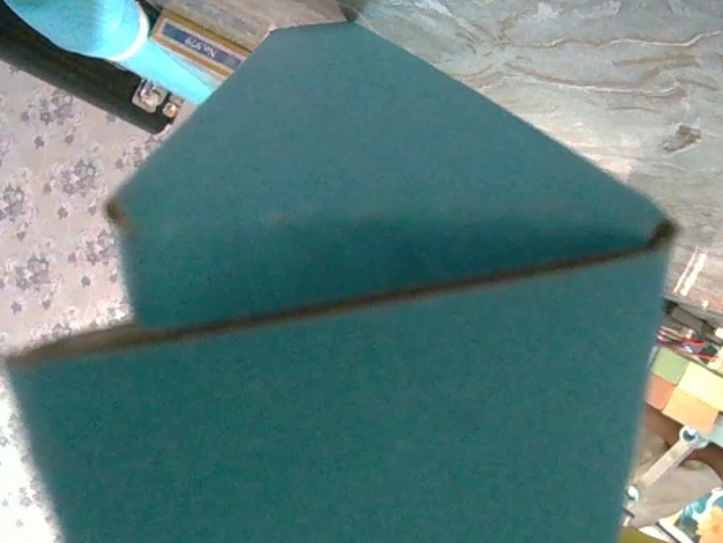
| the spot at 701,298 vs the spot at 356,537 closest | The spot at 356,537 |
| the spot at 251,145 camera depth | 6.4cm |
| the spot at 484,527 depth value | 5.1cm |
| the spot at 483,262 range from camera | 4.8cm |
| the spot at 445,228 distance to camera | 4.7cm |
